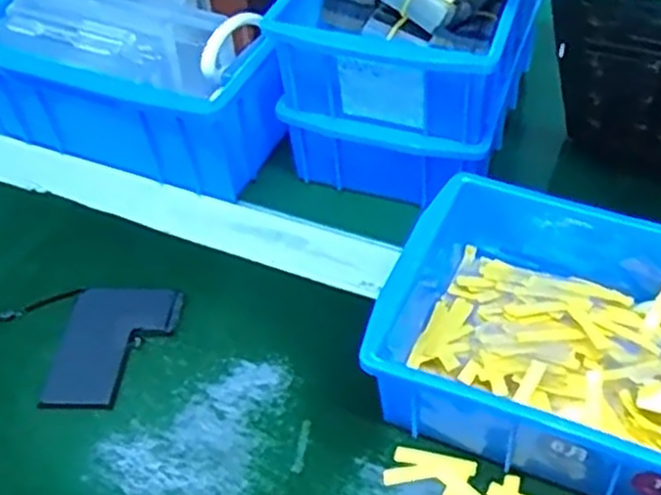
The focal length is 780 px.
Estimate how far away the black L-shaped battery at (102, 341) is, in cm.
42.1
